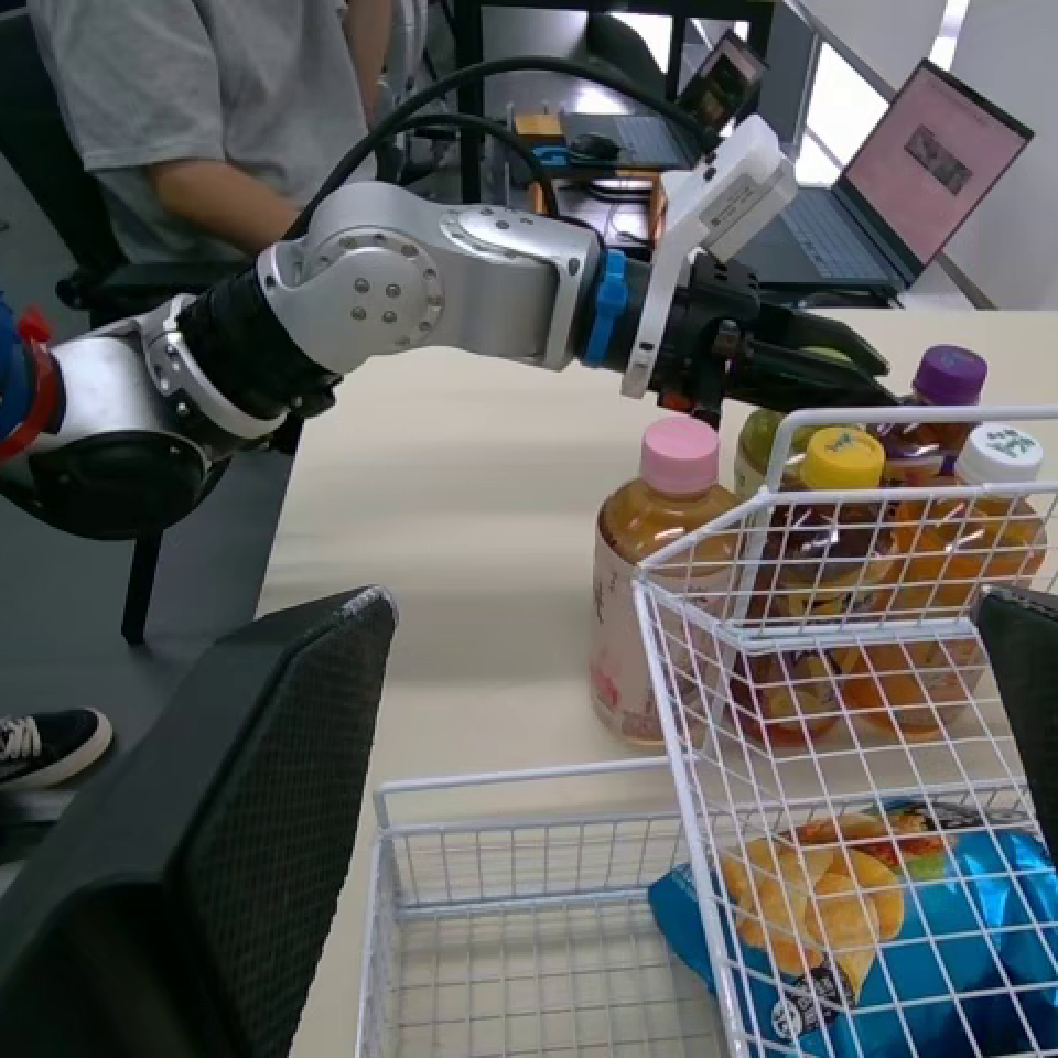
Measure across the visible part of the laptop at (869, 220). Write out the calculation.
True size ≈ 32.3 cm
Edge pixels: (804, 289), (986, 100)
Apparent size = √((986 - 804)² + (289 - 100)²) = 262 px
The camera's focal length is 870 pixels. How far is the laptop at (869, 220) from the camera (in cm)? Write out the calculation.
Depth = focal length × true size / apparent size = 870 × 32.3 / 262 = 107.3 cm
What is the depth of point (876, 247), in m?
1.128
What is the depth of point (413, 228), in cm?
31.9
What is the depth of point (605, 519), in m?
0.327
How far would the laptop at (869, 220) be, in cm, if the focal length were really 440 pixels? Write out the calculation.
Depth = focal length × true size / apparent size = 440 × 32.3 / 262 = 54.2 cm
